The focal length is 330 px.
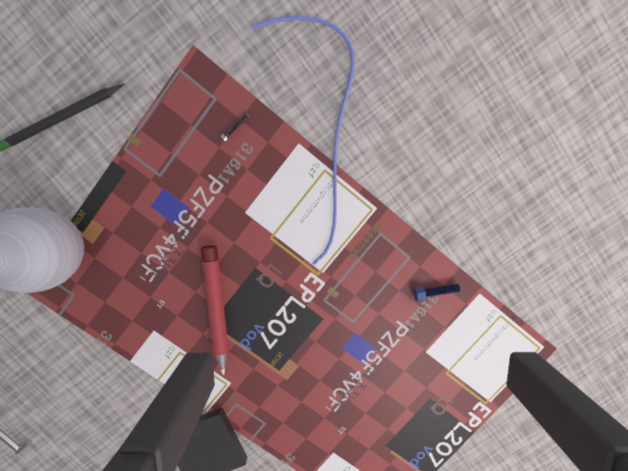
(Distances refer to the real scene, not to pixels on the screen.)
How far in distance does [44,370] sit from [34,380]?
0.015m

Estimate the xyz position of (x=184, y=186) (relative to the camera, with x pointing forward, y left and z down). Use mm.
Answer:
(287, 112, -42)

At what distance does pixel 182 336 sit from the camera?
312 millimetres

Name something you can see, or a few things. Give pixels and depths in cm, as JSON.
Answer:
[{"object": "tile", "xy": [213, 445], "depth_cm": 32.3}, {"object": "bolt", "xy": [234, 129], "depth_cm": 27.5}, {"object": "hex key", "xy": [13, 444], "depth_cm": 32.4}, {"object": "ball", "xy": [37, 249], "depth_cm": 23.6}, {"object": "marker", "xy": [215, 303], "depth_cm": 29.3}, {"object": "pen", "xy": [58, 117], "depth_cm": 26.8}]

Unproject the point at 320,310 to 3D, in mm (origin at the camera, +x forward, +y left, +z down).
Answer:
(311, -6, 71)

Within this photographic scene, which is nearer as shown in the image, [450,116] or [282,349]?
[450,116]

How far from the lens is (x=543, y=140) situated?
290 millimetres

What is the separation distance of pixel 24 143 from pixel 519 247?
445 mm

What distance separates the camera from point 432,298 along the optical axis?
0.313m

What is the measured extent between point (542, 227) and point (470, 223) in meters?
0.067

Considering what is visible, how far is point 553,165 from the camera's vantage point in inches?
11.59

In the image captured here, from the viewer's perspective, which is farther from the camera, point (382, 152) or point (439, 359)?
point (439, 359)

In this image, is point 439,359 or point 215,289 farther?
point 439,359

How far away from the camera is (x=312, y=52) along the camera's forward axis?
272 millimetres

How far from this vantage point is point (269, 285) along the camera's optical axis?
12.02 inches

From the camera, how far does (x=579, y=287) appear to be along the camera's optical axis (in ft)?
1.037

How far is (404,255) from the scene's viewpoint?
0.998 ft

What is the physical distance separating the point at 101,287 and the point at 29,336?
8.5cm
